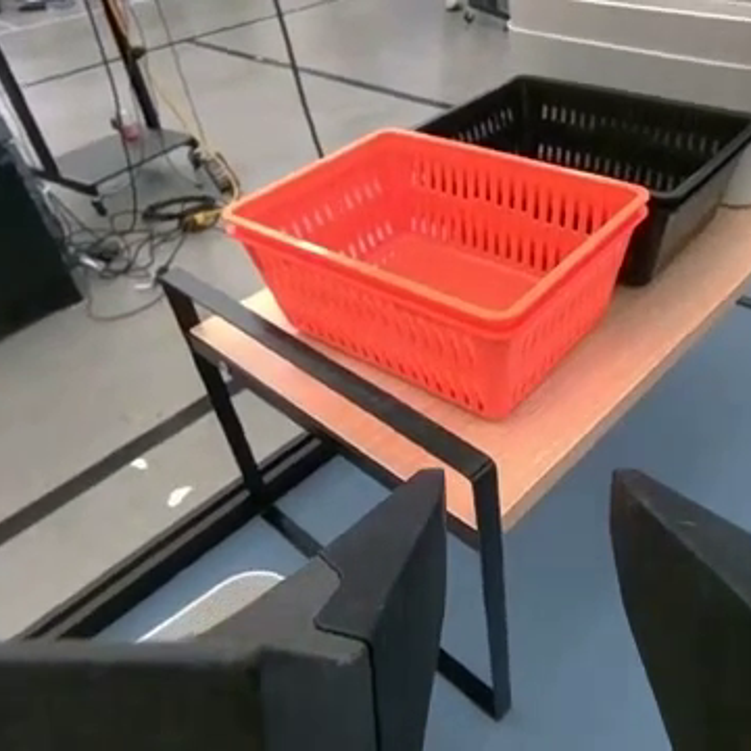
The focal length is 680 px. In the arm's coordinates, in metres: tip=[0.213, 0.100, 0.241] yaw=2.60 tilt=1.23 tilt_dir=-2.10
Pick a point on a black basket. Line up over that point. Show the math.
Black basket: at (597, 144)
Spot straight below the gripper: below the picture
Offset right in the picture ≈ 0.068 m
Offset up in the picture ≈ 0.339 m
Picture right, in the arm's axes = (cos(yaw), sin(yaw)) = (cos(2.60), sin(2.60)) = (-0.857, 0.516)
Picture up, in the arm's axes = (-sin(yaw), cos(yaw)) = (-0.516, -0.857)
Move = offset right × picture right + offset up × picture up = 0.068 × (-0.857, 0.516) + 0.339 × (-0.516, -0.857) = (-0.233, -0.255) m
Target = tip + move = (0.213, 0.100) + (-0.233, -0.255) = (-0.020, -0.155) m
Distance to move = √((-0.233)² + (-0.255)²) = 0.345 m
Lined up already (within 0.02 m)? 0.345 ≥ 0.02, so no
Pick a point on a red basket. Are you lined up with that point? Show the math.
Red basket: at (428, 263)
Spot straight below the gripper: below the picture
Offset right in the picture ≈ -0.034 m
Offset up in the picture ≈ 0.247 m
Picture right, in the arm's axes = (cos(yaw), sin(yaw)) = (cos(2.60), sin(2.60)) = (-0.857, 0.516)
Picture up, in the arm's axes = (-sin(yaw), cos(yaw)) = (-0.516, -0.857)
Move = offset right × picture right + offset up × picture up = -0.034 × (-0.857, 0.516) + 0.247 × (-0.516, -0.857) = (-0.098, -0.229) m
Target = tip + move = (0.213, 0.100) + (-0.098, -0.229) = (0.115, -0.129) m
Distance to move = √((-0.098)² + (-0.229)²) = 0.249 m
Lined up (within 0.02 m)? 0.249 ≥ 0.02, so no
